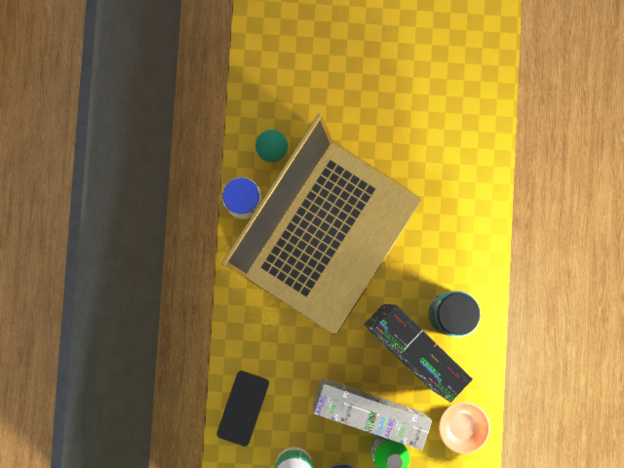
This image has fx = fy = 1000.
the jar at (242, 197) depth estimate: 6 ft
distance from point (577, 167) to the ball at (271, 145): 4 ft
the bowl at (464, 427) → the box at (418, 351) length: 1 ft
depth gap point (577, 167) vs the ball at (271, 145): 3 ft
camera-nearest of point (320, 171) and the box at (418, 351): The box at (418, 351)
